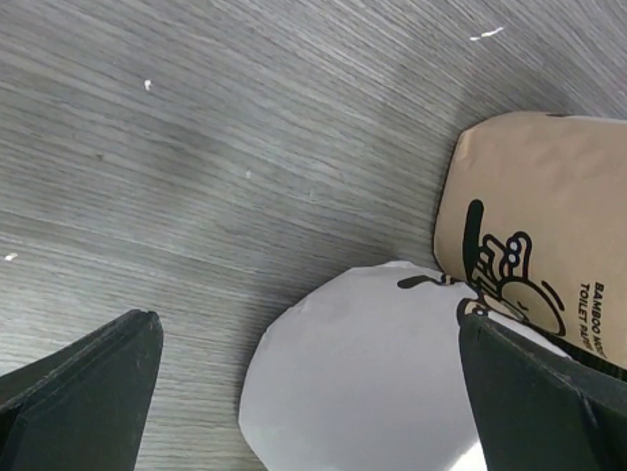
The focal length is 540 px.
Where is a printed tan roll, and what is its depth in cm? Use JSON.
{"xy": [599, 230], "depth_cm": 19.5}
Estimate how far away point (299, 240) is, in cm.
23.0
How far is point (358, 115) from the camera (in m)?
0.225
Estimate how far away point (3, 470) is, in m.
0.075
